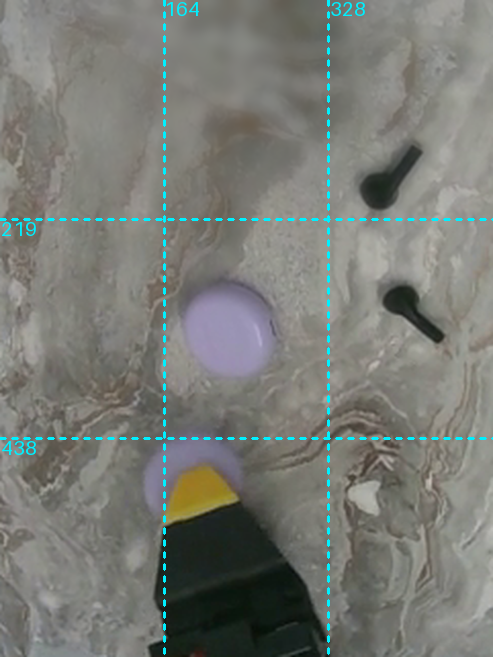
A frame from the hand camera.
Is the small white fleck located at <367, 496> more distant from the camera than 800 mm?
no
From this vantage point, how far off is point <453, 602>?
about 423 mm
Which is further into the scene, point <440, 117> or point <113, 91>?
point <113, 91>
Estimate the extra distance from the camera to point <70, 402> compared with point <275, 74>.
about 144 mm
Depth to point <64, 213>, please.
about 436 mm
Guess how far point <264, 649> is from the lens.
about 301 mm
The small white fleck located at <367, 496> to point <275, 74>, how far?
about 217 mm
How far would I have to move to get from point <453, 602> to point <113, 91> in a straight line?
about 315 mm
